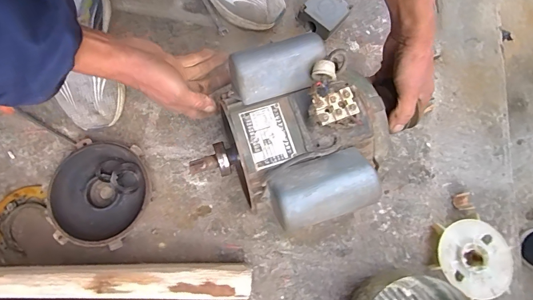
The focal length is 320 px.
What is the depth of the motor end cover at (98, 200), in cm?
48.8
